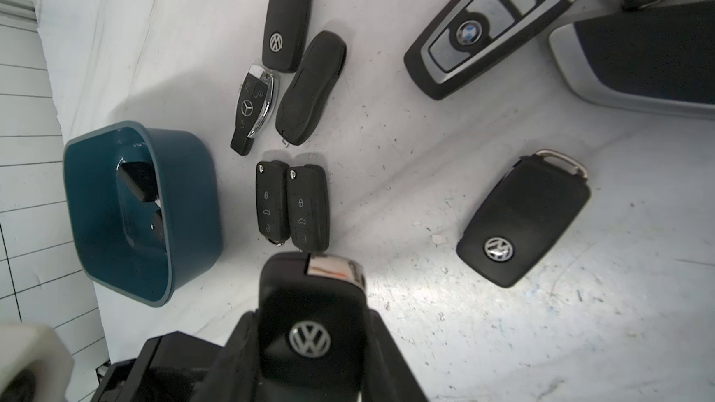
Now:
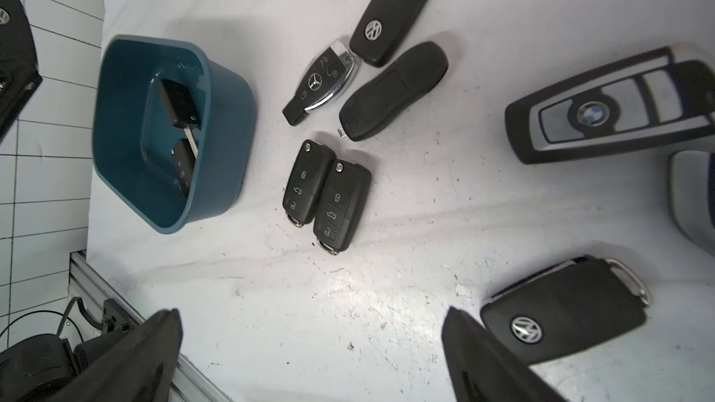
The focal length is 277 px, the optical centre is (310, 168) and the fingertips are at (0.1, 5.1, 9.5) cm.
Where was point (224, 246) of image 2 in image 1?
[227, 296]
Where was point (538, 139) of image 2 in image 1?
[437, 74]
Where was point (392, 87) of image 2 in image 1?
[308, 83]
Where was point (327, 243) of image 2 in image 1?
[308, 250]
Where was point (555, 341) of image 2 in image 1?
[525, 248]
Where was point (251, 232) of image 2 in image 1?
[245, 271]
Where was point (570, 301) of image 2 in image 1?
[522, 205]
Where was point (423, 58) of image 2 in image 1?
[322, 47]
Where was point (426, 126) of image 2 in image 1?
[352, 104]
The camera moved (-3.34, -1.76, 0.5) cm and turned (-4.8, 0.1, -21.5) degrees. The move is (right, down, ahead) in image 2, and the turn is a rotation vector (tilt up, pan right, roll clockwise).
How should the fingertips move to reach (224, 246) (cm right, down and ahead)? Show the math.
In image 1: (227, 296)
Lens distortion: small, but non-square pixels can throw off triangulation
Depth ≈ 30.7 cm
Right of the camera ≈ -9.5 cm
Down from the camera ≈ 8.0 cm
From the fingertips = (right, down, depth) - fingertips = (-9.5, 8.0, 30.7) - (0.1, 5.1, 9.5) = (-9.6, 2.9, 21.2) cm
Is that point where the fingertips would close? no
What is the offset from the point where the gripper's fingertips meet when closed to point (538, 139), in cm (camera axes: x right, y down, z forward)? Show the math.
In image 1: (437, 74)
Lens distortion: small
With the camera's turn undone = (437, 74) rotated by (4.8, -0.1, 21.5) degrees = (470, 103)
Disparity in x = 470 - 538 = -68 px
Pixels from centre = 470 - 310 = 160 px
Depth = (focal length × move right - pixels from centre × move ahead) / disparity = (277 × (-3.34) - 160 × 0.5) / (-68) = (-925.18 - 80) / (-68) = -1005.18 / (-68) = 14.8 cm
Right of the camera = (x - centre x) × depth / focal length = (538 - 310) × 14.8 / 277 = 12.2 cm
Down from the camera = (y - centre y) × depth / focal length = (139 - 168) × 14.8 / 277 = -1.5 cm
From the fingertips = (right, down, depth) - fingertips = (12.2, -1.5, 14.8) - (0.1, 5.1, 9.5) = (12.1, -6.6, 5.3) cm
Is that point where the fingertips would close? no
